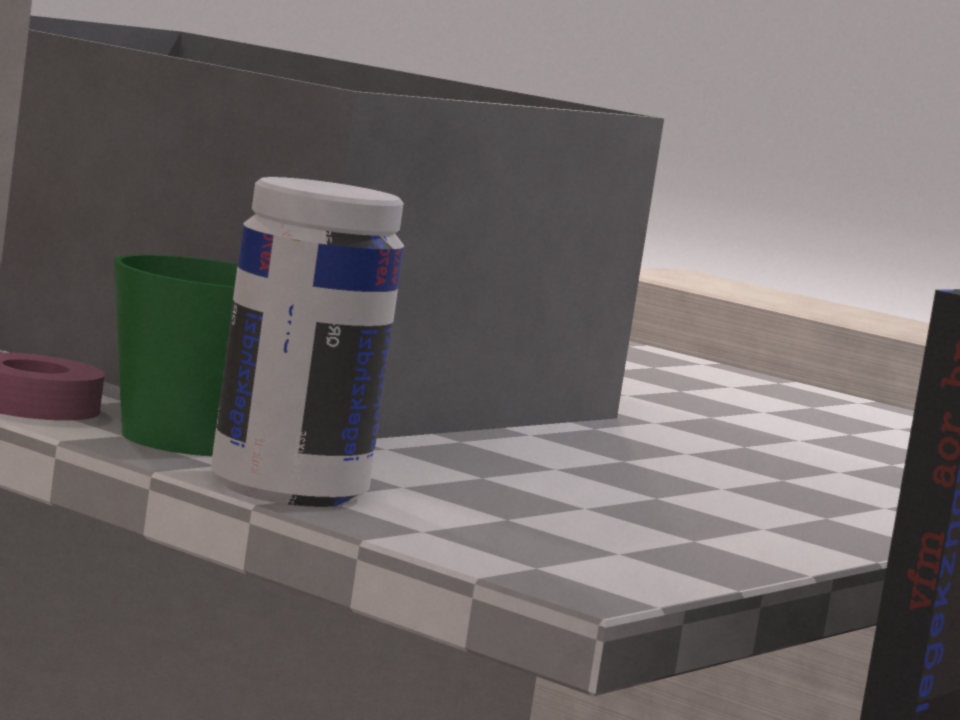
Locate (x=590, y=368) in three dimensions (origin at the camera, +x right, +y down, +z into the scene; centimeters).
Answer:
(6.1, 0.5, 135.4)

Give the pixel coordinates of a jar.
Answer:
[308, 342]

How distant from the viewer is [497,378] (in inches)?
50.74

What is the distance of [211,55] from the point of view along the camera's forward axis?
5.134 ft

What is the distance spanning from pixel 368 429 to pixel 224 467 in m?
0.063

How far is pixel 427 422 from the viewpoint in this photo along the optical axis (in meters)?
1.250

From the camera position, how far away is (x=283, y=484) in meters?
1.038

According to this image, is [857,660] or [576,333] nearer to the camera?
[576,333]

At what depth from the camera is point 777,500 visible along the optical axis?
3.985ft

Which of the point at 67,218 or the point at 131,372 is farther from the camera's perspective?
the point at 67,218

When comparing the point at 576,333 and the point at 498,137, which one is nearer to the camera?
the point at 498,137

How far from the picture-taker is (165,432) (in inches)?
43.89

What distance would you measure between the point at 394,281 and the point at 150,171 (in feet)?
0.783

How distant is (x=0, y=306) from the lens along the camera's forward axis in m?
1.313

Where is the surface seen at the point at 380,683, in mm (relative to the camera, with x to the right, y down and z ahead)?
(-144, 467, 3556)

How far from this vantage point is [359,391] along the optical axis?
1.043 m

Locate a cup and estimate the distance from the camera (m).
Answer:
[172,348], 1.102 m

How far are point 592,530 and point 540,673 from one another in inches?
5.79

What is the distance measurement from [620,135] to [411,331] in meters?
0.186
